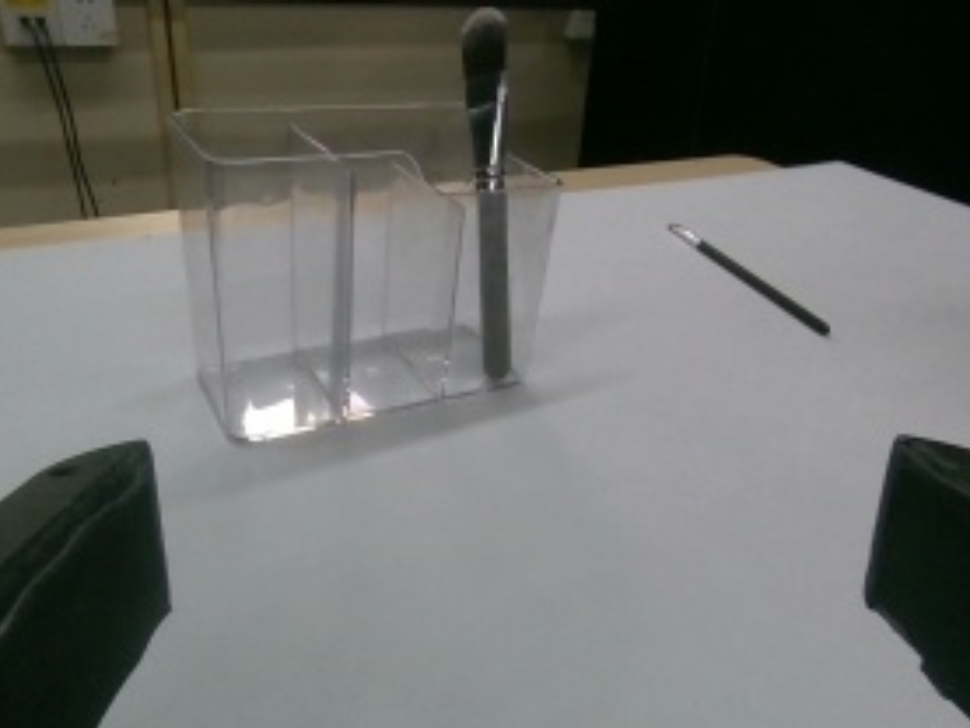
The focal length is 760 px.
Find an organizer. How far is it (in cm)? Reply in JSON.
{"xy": [330, 197], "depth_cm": 23.4}
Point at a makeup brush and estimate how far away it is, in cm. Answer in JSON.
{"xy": [485, 89], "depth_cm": 29.6}
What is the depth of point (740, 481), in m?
0.281
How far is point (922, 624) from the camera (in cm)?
8.3
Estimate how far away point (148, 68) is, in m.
1.338
